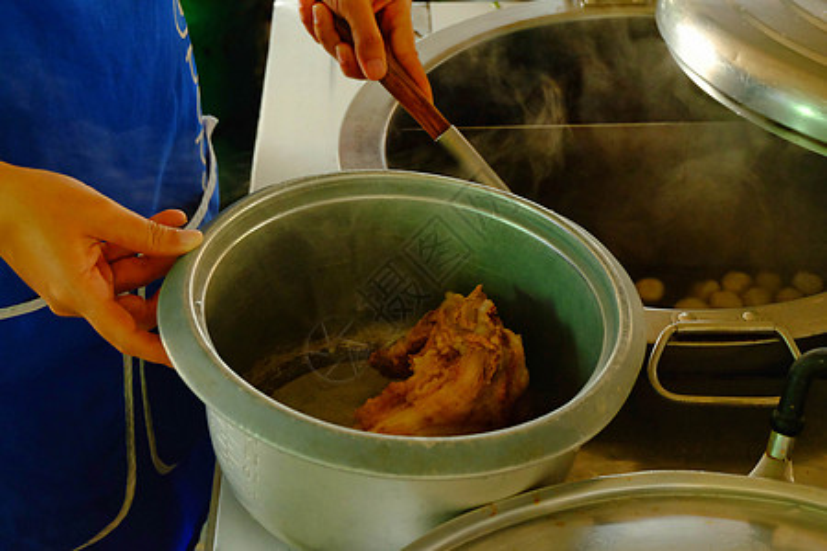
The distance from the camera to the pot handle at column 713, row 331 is 1035mm.
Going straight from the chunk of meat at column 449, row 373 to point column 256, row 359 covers 204mm.
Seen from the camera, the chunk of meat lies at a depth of 1009mm.
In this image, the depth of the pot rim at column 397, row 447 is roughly 837mm.
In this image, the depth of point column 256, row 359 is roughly 1115mm.
